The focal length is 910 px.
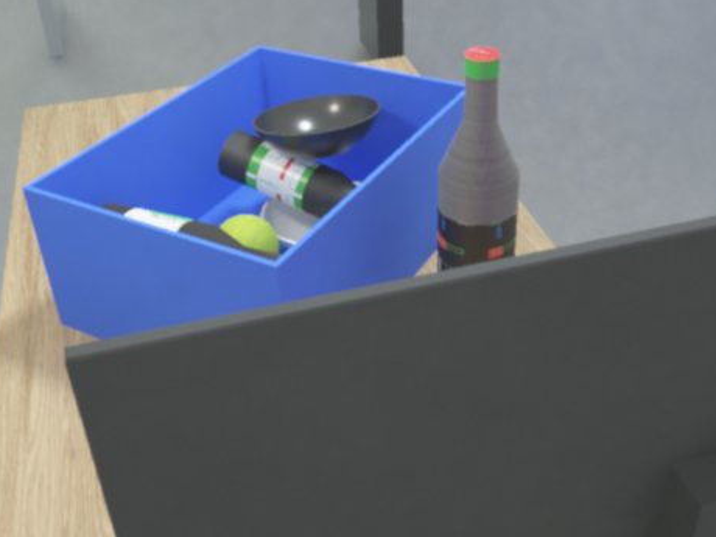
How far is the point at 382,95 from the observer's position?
3.615ft

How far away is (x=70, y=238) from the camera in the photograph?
0.892m

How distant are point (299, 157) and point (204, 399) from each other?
71.6cm

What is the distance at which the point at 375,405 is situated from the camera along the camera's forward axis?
0.353m

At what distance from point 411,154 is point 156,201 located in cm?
31.8

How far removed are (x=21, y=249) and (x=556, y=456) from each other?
872 millimetres

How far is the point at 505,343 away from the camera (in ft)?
1.159

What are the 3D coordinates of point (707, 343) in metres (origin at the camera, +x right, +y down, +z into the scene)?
(0.148, 0.031, 0.386)

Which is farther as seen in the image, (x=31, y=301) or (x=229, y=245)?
(x=31, y=301)

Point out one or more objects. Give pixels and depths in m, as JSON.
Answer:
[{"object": "bottle", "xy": [478, 176], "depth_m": 0.811}, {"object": "bowl", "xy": [318, 120], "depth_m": 1.100}]

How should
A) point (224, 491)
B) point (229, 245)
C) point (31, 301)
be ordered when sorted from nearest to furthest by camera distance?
point (224, 491) → point (229, 245) → point (31, 301)

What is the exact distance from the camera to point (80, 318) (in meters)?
0.961

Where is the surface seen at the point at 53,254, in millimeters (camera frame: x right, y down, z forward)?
(-307, -15, 922)

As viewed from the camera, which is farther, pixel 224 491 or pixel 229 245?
pixel 229 245

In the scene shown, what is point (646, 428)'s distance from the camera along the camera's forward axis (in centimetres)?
40.7

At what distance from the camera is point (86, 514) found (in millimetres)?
774

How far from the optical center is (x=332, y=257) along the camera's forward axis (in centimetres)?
84.3

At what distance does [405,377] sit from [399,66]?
4.041 ft
